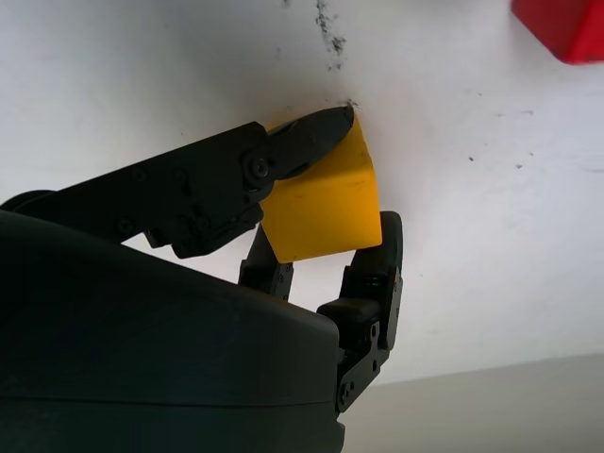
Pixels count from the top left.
Please identify which of point <386, 406> and point <345, 100> is nearest the camera.
Answer: Point <345, 100>.
With point <175, 58> as zero, what's the depth of point <461, 93>?
Answer: Approximately 27mm.
How far is point <411, 44> from where the picture was taken?
Answer: Approximately 158mm.
